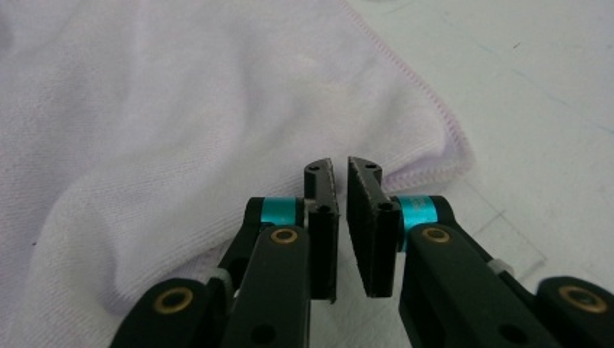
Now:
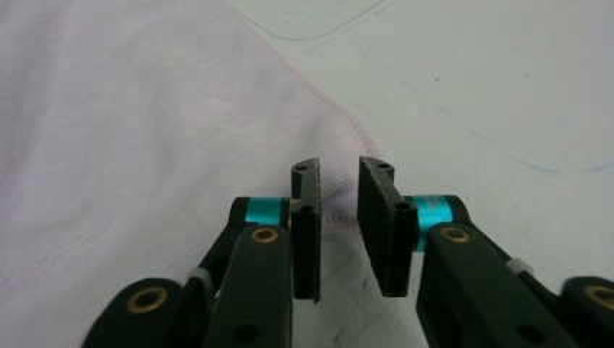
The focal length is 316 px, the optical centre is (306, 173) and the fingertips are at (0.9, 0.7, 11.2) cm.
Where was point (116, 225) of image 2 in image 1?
[213, 158]
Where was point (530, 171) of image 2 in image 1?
[608, 135]
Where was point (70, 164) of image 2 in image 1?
[169, 102]
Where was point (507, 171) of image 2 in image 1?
[585, 134]
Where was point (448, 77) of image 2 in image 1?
[526, 44]
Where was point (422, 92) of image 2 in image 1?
[500, 56]
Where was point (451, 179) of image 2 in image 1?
[528, 137]
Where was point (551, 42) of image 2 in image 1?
out of view
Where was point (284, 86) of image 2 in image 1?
[367, 51]
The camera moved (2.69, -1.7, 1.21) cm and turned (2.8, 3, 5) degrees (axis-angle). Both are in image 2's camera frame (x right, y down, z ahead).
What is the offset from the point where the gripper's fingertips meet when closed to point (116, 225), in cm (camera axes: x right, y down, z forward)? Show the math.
Same point in image 1: (213, 158)
Lens distortion: small
With the camera's turn undone = (213, 158) rotated by (-2.8, -3, -5) degrees = (194, 182)
Shift in x = 194 - 116 = 78 px
Pixels from centre = 194 - 306 = -112 px
Depth = (focal length · move right - pixels from centre · move ahead) / shift = (316 · 2.69 - (-112) · 1.21) / 78 = (850.04 - (-135.52)) / 78 = 985.56 / 78 = 12.6 cm
Right of the camera = (x - centre x) · depth / focal length = (116 - 306) · 12.6 / 316 = -7.6 cm
Down from the camera = (y - centre y) · depth / focal length = (225 - 173) · 12.6 / 316 = 2.1 cm
Offset = (right, down, depth) - fingertips = (-7.6, 2.1, 12.6) - (0.9, 0.7, 11.2) = (-8.5, 1.4, 1.4) cm
Would the fingertips close on that exact spot? no
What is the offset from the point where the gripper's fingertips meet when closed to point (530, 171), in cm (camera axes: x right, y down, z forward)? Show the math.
Same point in image 1: (608, 135)
Lens distortion: small
With the camera's turn undone = (608, 135) rotated by (-2.8, -3, -5) degrees = (573, 128)
Shift in x = 573 - 530 = 43 px
Pixels from centre = 573 - 306 = 267 px
Depth = (focal length · move right - pixels from centre · move ahead) / shift = (316 · 2.69 - 267 · 1.21) / 43 = (850.04 - 323.07) / 43 = 526.97 / 43 = 12.3 cm
Right of the camera = (x - centre x) · depth / focal length = (530 - 306) · 12.3 / 316 = 8.7 cm
Down from the camera = (y - centre y) · depth / focal length = (171 - 173) · 12.3 / 316 = -0.1 cm
Offset = (right, down, depth) - fingertips = (8.7, -0.1, 12.3) - (0.9, 0.7, 11.2) = (7.8, -0.8, 1.1) cm
Would the fingertips close on that exact spot? no
